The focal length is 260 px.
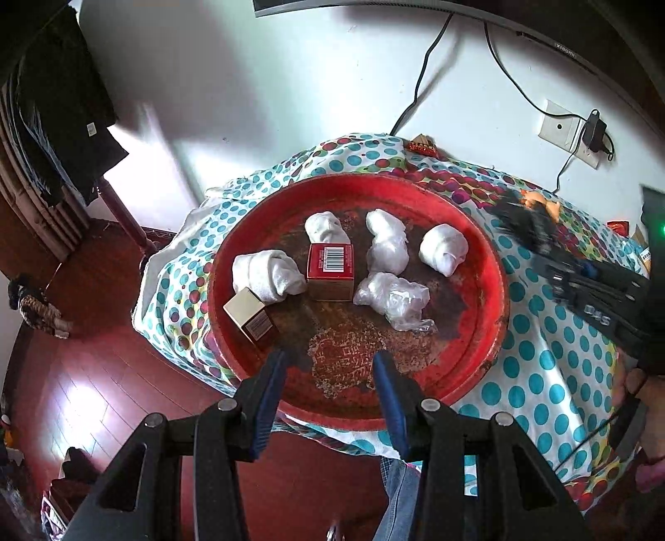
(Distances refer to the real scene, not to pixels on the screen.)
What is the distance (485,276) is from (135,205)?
153.0 cm

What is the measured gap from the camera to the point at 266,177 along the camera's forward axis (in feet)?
1.976

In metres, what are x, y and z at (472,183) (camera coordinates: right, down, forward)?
(0.261, -0.186, 0.381)

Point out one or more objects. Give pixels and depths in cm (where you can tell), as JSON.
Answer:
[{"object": "red barcode box", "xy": [331, 270], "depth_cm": 24.0}, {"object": "tray", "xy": [495, 266], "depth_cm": 24.0}, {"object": "plug", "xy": [594, 132]}, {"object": "small beige box", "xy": [250, 315], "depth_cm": 19.9}]

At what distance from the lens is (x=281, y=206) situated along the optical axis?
33.8 cm

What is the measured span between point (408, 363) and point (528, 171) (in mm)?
484

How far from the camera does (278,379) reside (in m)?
0.099

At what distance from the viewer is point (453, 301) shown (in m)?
0.260

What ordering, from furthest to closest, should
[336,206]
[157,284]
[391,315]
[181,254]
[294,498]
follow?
[294,498] > [181,254] > [157,284] > [336,206] > [391,315]

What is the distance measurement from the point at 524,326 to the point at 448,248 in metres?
0.136

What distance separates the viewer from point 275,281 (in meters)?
0.237

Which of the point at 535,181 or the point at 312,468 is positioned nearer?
the point at 535,181

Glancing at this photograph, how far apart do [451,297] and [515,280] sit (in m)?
0.095

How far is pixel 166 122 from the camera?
1.832ft

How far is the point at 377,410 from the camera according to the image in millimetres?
205

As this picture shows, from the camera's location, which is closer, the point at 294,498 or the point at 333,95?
the point at 333,95

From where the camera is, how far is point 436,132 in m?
0.404

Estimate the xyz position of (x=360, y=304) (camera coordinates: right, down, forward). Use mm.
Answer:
(33, 18, 260)
